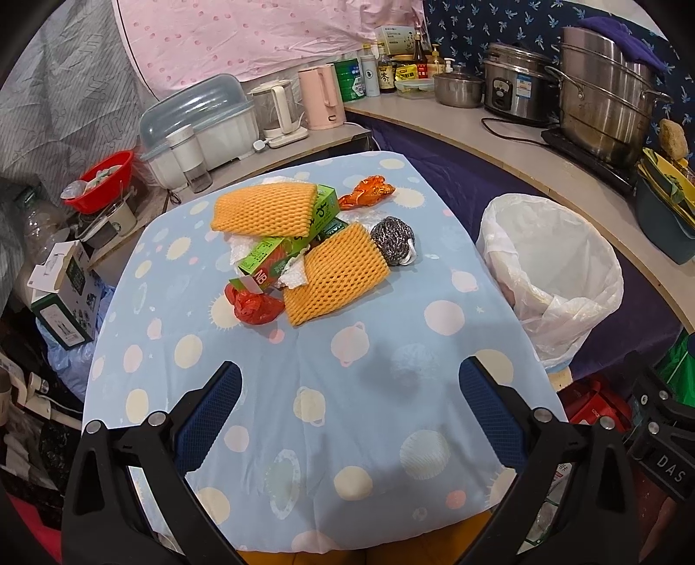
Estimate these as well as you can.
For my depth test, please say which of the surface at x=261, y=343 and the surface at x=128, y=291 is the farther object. the surface at x=128, y=291
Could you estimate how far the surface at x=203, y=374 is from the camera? 0.273 meters
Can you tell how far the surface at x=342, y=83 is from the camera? 0.827 meters
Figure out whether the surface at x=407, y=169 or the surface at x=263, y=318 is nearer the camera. the surface at x=263, y=318
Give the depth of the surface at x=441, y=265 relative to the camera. 0.337 meters
